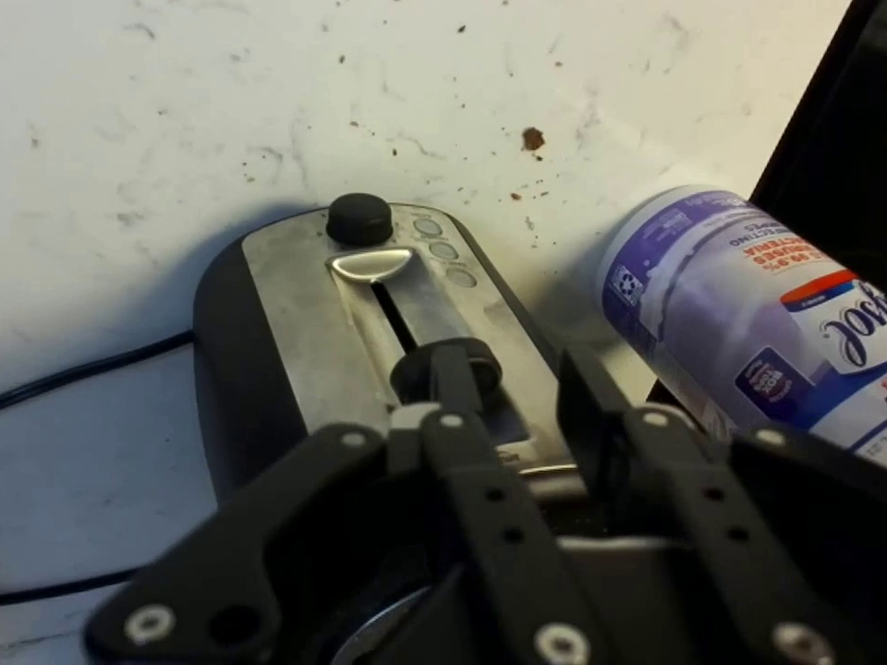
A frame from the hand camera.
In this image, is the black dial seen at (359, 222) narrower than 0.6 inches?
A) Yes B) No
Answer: B
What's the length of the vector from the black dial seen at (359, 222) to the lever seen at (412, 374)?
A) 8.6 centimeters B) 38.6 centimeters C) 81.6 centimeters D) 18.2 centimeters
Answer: A
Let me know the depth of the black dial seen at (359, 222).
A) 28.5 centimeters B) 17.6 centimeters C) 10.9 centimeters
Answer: A
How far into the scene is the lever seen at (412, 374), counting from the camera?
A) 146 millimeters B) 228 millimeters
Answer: B
